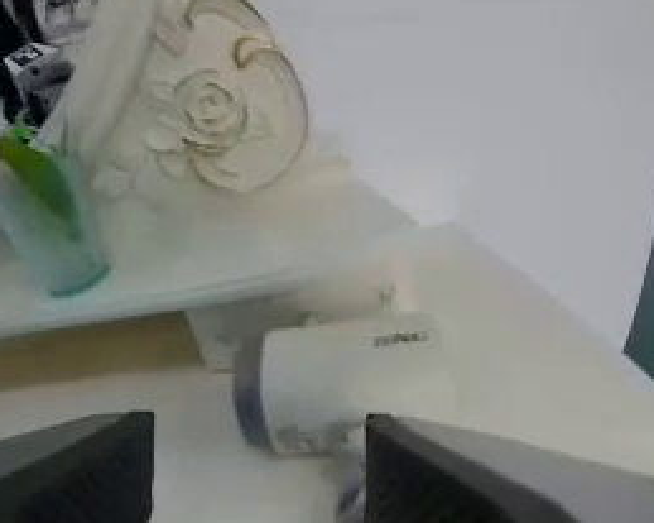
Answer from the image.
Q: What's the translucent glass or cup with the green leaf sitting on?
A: The white raised shelf.
Q: Depth estimate for the point at x=334, y=377, please. (in cm) Round it. Write numbers in words.
A: Twenty centimetres.
Q: what depth is the spot at x=102, y=337 at
(in cm) Round it. Write numbers in words.
A: Thirty-three centimetres.
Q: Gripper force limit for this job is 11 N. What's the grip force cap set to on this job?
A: The grip force is capped at 11 N.
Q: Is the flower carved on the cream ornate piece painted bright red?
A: No, it's cream like the rest.
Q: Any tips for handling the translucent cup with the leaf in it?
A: Grip gently and keep it upright.
